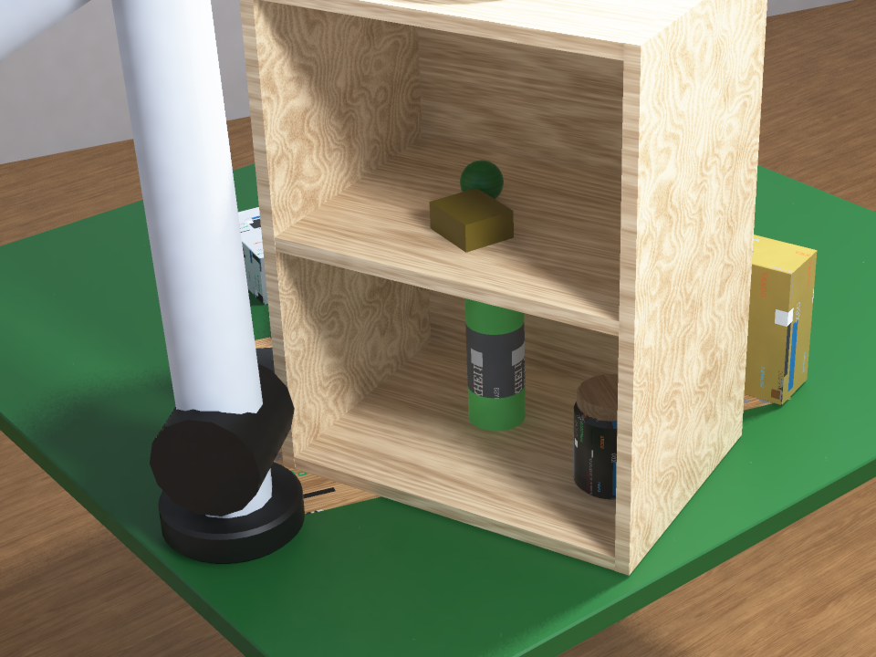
Q: Camera-to-block at (472,220) range? I need it in feet.
A: I'd estimate 5.3 ft.
Q: Camera-to-surface at (713,281) range? I need it in feet.
A: I'd estimate 5.3 ft.
Q: Camera-to-bottle at (495,366) range? I need it in feet.
A: I'd estimate 5.8 ft.
Q: Camera-to-ball at (483,178) range? I need it in feet.
A: I'd estimate 5.5 ft.
Q: Camera-to-surface at (772,335) range? I need it in feet.
A: I'd estimate 6.0 ft.
Q: Camera-to-surface at (506,516) range? I need it in feet.
A: I'd estimate 5.5 ft.
Q: Is the distance from the camera to the surface at (281,472) smaller than the distance from the camera to the surface at (813,225)?
A: Yes
